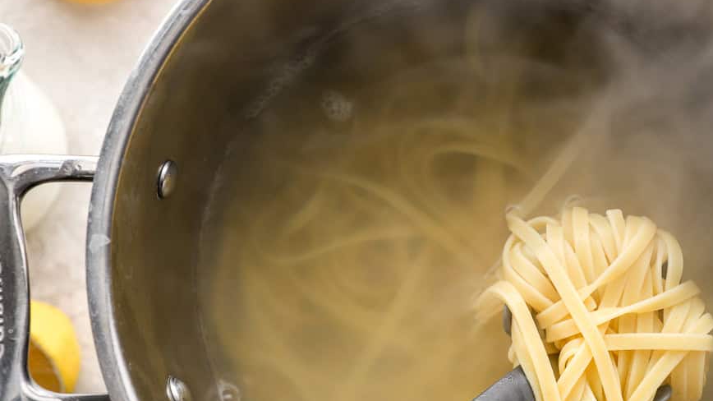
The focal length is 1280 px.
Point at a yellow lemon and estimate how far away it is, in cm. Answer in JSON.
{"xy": [52, 348], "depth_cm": 50.6}
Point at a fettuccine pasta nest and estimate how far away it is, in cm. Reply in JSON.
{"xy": [598, 327], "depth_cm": 47.0}
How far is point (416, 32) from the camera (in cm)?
52.7
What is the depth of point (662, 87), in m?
0.522
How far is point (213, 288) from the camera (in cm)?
51.4
